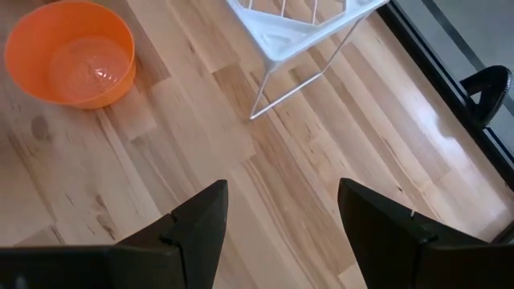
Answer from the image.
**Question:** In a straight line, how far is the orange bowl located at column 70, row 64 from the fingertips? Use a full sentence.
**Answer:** The orange bowl sits 32.6 cm from the gripper's fingertips.

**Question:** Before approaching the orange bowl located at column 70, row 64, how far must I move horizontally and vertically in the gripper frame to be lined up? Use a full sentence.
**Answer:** The in-plane displacement from the gripper axis to the orange bowl located at column 70, row 64 amounts to 23.7 cm to the left and 3.8 cm up.

